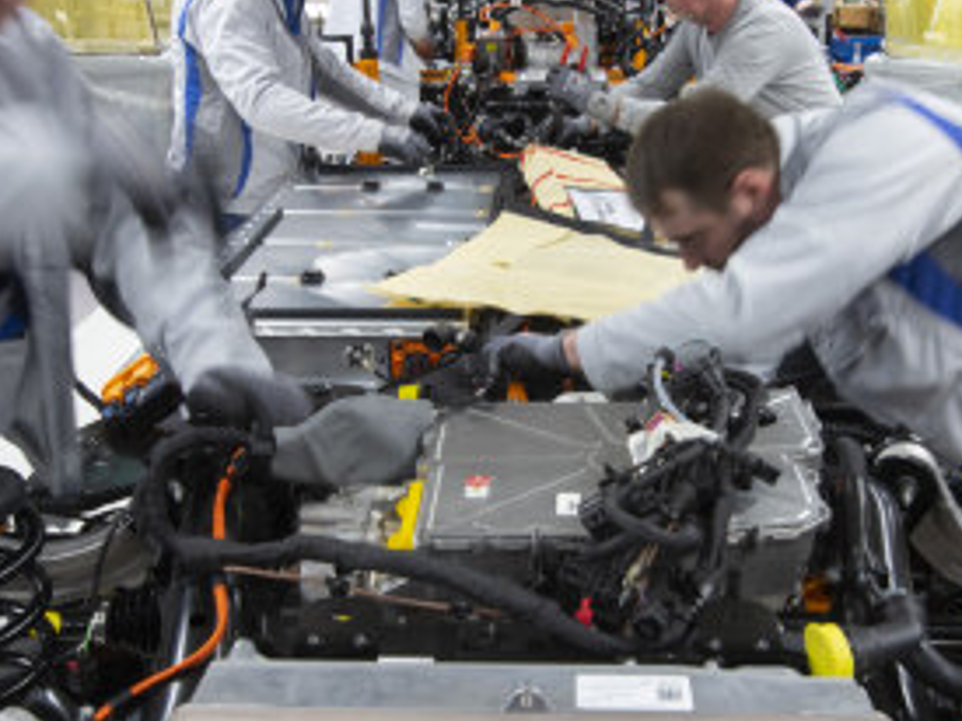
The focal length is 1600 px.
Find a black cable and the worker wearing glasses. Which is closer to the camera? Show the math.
Black cable: at (344, 558), depth ≈ 128.9 cm
Worker wearing glasses: at (711, 40), depth ≈ 361.9 cm
Depths: 128.9 < 361.9
Closer: black cable
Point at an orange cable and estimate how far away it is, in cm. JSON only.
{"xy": [215, 631], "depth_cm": 136.7}
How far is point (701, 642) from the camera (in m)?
1.29
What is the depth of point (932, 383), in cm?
198.9
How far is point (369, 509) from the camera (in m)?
1.51
